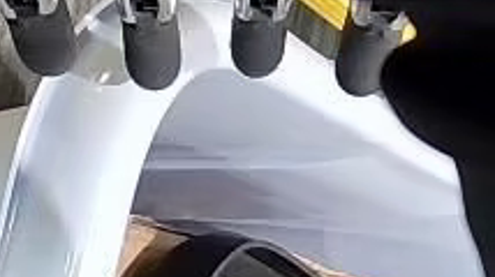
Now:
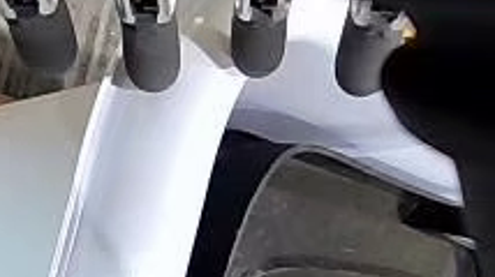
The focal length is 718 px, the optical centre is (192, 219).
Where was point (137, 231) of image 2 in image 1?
[64, 254]
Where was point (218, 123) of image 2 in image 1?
[140, 151]
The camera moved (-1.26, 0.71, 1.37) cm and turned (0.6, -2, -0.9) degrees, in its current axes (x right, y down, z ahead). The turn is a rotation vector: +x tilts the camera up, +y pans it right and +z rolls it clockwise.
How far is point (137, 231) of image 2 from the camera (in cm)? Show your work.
Same point in image 1: (64, 254)
Lens distortion: small
Without the rotation = (64, 254) rotated by (-0.6, 2, 0.9) degrees = (89, 260)
Parallax in x = 89 − 137 = -48 px
Pixels from centre = 89 − 192 = -103 px
Depth = (focal length × move right − pixels from centre × move ahead) ÷ parallax = (718 × (-1.26) − (-103) × 1.37) ÷ (-48) = (-904.68 − (-141.11)) ÷ (-48) = -763.57 ÷ (-48) = 15.9 cm
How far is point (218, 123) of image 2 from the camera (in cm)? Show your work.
Same point in image 1: (140, 151)
Lens distortion: small
Without the rotation = (140, 151) rotated by (-0.6, 2, 0.9) degrees = (166, 158)
Parallax in x = 166 − 218 = -52 px
Pixels from centre = 166 − 192 = -26 px
Depth = (focal length × move right − pixels from centre × move ahead) ÷ parallax = (718 × (-1.26) − (-26) × 1.37) ÷ (-52) = (-904.68 − (-35.62)) ÷ (-52) = -869.06 ÷ (-52) = 16.7 cm
